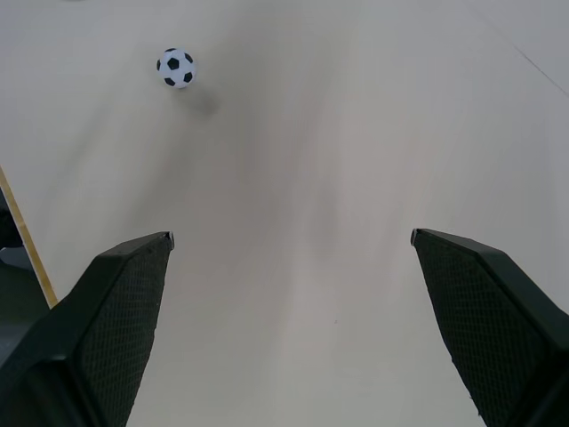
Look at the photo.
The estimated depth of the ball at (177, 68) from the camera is 20.4 cm.
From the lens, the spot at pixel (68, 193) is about 17.9 cm away.
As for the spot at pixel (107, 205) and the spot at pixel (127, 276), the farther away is the spot at pixel (107, 205).
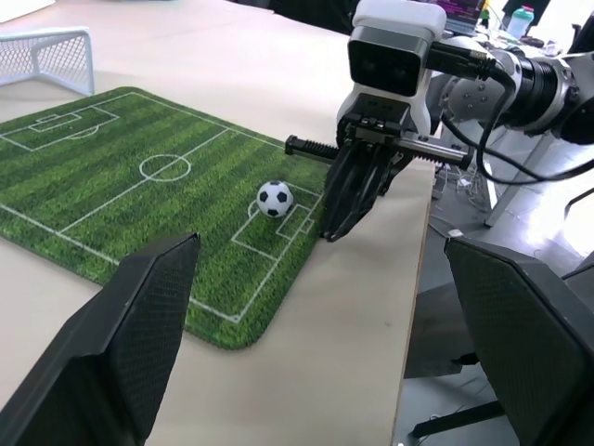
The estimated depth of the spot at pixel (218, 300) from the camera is 17.4 cm.
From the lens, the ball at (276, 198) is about 23.0 cm away.
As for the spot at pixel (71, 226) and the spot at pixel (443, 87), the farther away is the spot at pixel (443, 87).
